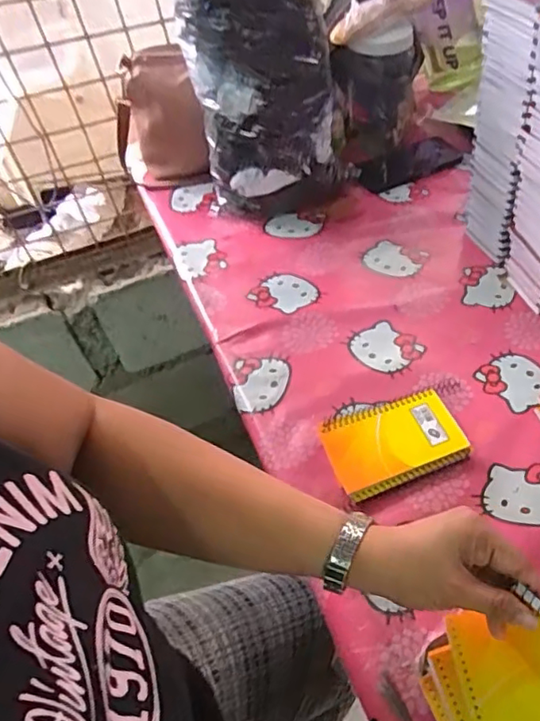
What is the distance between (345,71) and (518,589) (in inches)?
32.17

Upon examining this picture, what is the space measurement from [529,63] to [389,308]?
28.8 cm

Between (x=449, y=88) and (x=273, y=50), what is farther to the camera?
(x=449, y=88)

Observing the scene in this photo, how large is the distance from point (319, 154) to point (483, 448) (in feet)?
1.551

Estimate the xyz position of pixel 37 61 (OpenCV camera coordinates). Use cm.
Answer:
(-30.3, -40.3, 97.1)

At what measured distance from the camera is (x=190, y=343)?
132.3cm

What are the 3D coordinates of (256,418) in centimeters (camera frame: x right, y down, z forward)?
(-0.7, 6.7, 63.1)

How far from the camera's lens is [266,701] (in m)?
0.514

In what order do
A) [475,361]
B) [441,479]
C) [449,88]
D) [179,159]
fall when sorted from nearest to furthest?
1. [441,479]
2. [475,361]
3. [179,159]
4. [449,88]

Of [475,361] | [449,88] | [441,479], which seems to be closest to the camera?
[441,479]

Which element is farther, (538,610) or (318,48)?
(318,48)

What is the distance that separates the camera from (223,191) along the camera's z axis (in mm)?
876

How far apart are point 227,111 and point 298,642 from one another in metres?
0.628

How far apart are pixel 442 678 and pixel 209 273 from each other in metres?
0.578

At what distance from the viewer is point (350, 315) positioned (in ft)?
2.353

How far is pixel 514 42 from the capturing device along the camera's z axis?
0.586 m

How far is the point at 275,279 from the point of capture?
77.9 cm

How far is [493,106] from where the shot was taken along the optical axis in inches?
25.61

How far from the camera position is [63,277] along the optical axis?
1167 millimetres

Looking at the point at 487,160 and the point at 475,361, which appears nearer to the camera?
the point at 475,361

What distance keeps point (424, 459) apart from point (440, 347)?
171 millimetres

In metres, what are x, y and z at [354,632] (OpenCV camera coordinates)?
(0.072, 0.227, 0.449)

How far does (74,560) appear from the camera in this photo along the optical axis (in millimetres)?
282
